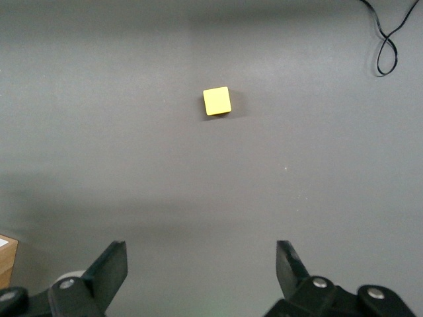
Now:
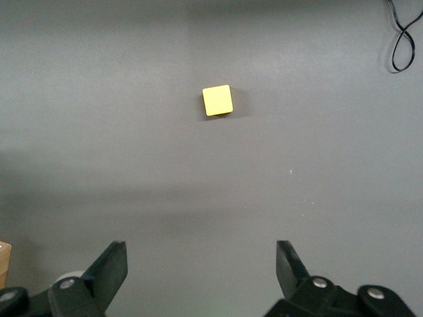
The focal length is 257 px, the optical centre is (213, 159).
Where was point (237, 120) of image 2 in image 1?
[235, 120]
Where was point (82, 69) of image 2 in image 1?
[90, 73]
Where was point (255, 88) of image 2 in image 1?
[252, 90]
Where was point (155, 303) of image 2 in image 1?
[156, 298]
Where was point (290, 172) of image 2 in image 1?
[285, 168]
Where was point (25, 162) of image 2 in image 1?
[33, 161]
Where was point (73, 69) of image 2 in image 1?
[82, 73]
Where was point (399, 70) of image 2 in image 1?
[384, 74]
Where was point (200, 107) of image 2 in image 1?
[201, 107]
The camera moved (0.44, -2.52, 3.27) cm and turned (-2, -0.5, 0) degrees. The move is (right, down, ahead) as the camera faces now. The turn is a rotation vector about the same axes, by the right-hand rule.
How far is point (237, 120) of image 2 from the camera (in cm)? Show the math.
Match in image 1: (235, 120)
Lens distortion: small
Corrected for the turn = (235, 120) rotated by (2, 0.5, 0) degrees = (237, 111)
Disparity in y = 111 - 120 = -9 px, too small to triangulate
Estimated depth ≈ 52.3 cm
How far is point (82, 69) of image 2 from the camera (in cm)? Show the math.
Match in image 1: (90, 73)
Lens distortion: small
Corrected for the turn = (90, 73) rotated by (2, 0.5, 0) degrees = (91, 63)
Disparity in x = 91 - 82 = 9 px, too small to triangulate
Estimated depth ≈ 52.8 cm
